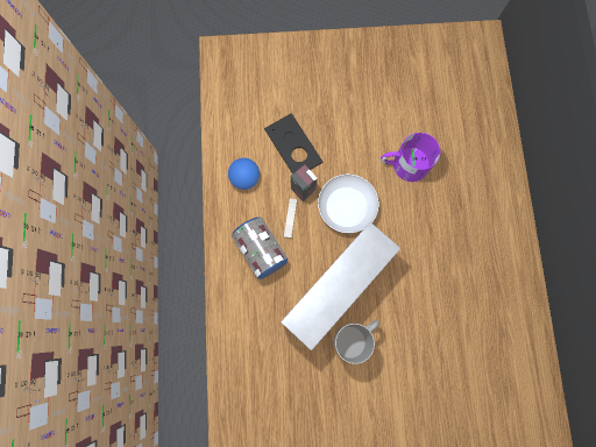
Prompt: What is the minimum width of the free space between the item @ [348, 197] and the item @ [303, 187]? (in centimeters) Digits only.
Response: 1.3

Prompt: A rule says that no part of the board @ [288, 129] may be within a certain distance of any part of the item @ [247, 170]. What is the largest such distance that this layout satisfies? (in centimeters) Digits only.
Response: 6.3

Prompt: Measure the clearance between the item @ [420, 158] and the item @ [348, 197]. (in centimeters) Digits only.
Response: 5.3

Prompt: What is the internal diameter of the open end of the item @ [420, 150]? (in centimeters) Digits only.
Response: 7.8

